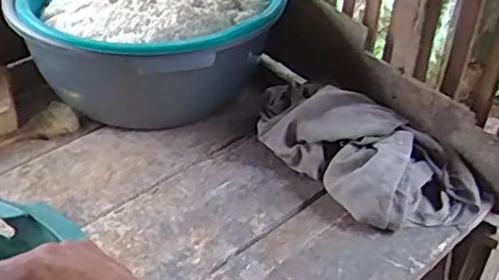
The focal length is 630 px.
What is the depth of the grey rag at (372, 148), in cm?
89.1
